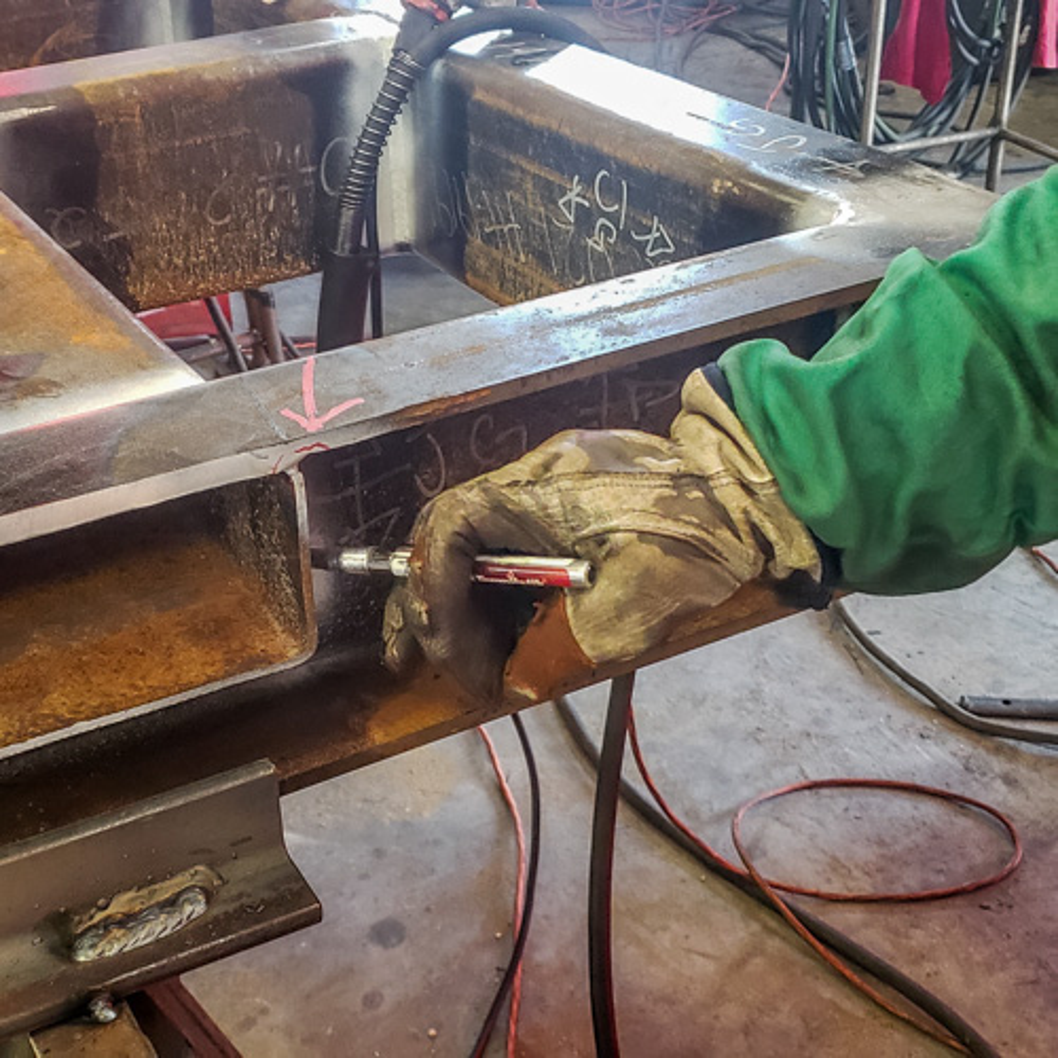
Would a 10 inches slot accommodate the leather welding glove located at (x=610, y=523) widthwise? Reply YES or NO.
Answer: YES.
From where this photo was taken, how far away is the leather welding glove located at (x=610, y=523)? No need to be exact.
Answer: 37 inches.
